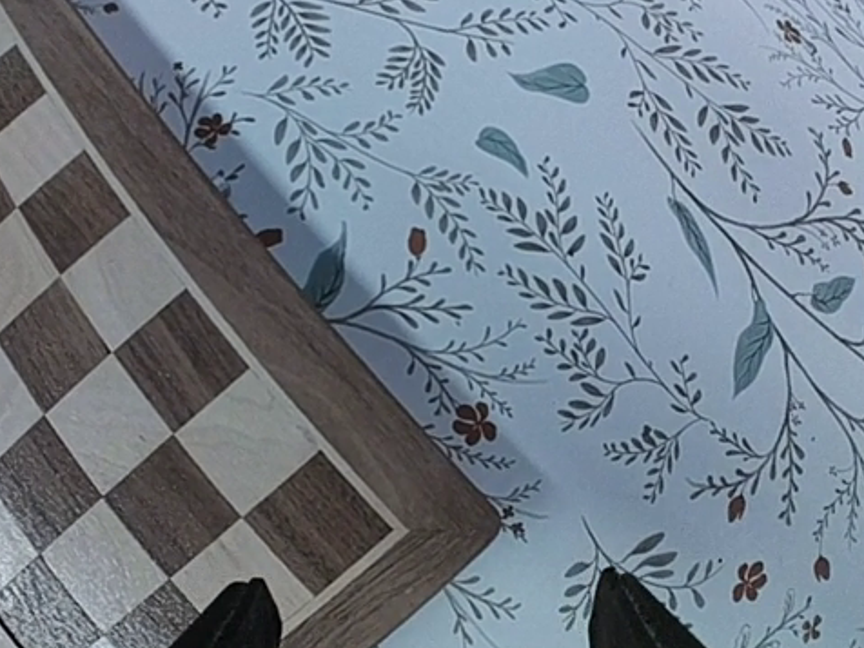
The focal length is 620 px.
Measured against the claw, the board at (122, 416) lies left.
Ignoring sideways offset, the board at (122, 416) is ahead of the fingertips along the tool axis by 70 millimetres.
